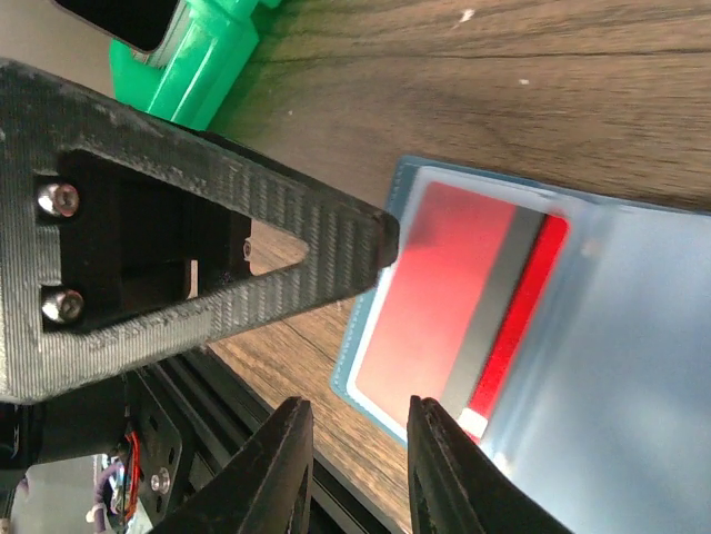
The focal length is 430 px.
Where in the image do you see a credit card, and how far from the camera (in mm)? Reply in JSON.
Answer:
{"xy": [450, 295], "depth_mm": 149}

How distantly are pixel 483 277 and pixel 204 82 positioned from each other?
0.214 metres

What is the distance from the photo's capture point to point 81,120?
0.272 ft

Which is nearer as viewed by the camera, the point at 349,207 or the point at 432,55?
the point at 349,207

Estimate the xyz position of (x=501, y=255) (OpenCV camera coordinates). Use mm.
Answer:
(47, -4, 137)

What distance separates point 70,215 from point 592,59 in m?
0.152

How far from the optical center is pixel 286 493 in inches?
2.92

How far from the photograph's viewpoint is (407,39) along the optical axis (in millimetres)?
190

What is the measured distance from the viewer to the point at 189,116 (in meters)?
0.278

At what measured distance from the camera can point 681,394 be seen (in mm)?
98

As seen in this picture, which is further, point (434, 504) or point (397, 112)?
point (397, 112)

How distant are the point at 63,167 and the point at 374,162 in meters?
0.131

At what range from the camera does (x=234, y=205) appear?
0.289 feet

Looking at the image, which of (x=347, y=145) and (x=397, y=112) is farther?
(x=347, y=145)

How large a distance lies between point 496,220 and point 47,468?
0.590 meters

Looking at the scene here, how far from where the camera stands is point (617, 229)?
116 millimetres

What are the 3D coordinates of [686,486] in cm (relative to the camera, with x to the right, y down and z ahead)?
(7.3, 4.8, 9.4)

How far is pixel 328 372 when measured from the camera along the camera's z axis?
0.200m
